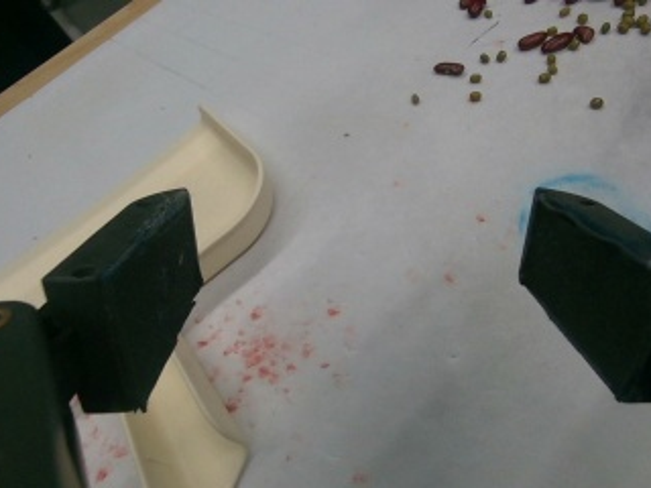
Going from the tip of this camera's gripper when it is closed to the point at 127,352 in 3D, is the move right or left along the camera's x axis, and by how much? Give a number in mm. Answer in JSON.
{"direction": "left", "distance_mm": 42}

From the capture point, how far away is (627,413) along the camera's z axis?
125 millimetres

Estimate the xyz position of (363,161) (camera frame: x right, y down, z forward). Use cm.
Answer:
(1.8, -3.9, 21.1)

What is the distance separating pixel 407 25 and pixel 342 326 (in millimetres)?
193

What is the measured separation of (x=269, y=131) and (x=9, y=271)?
6.24 inches

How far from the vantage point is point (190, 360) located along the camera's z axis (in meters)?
0.172

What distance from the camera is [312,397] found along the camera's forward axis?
0.510 ft

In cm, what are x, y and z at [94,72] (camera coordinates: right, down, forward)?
(-18.1, -13.5, 35.0)

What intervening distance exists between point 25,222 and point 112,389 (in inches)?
9.35

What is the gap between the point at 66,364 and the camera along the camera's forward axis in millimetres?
72

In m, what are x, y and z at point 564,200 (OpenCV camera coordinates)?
(0.043, -0.008, 0.078)

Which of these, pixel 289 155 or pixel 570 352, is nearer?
pixel 570 352

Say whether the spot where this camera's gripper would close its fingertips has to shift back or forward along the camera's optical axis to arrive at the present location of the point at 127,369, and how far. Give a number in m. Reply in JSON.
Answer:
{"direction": "back", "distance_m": 0.031}

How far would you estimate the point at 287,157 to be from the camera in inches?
9.00

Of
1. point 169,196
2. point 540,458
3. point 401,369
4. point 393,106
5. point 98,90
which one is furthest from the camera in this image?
point 98,90

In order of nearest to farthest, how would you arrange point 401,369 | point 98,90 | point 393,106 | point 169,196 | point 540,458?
point 169,196 < point 540,458 < point 401,369 < point 393,106 < point 98,90

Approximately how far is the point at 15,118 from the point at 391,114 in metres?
0.299

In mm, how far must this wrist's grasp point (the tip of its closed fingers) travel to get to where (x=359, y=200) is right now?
93

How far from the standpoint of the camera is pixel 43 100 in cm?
34.7

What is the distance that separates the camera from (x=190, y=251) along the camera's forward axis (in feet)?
0.336

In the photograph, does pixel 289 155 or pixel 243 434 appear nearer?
pixel 243 434

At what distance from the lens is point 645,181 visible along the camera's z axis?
16.2 cm

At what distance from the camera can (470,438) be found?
0.439 feet

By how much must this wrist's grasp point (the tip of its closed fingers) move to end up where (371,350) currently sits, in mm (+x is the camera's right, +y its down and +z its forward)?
(9, 43, 51)

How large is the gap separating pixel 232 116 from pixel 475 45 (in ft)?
0.464

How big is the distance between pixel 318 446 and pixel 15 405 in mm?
108

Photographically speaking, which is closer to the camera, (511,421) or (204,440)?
(511,421)
